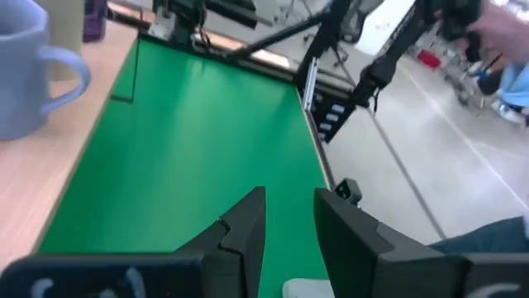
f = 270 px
With the camera held level facing south, which way from centre lies the handle at x=50, y=53, east or west? east
With x growing to the right, is centre_x minus the lavender mug at x=28, y=104's x greater than zero? yes
Which border of the image, right or left, is nearer to the lavender mug at x=28, y=104? left
Which side edge, right or left, could the handle at x=50, y=53 reach only after the longer sideways trip? right
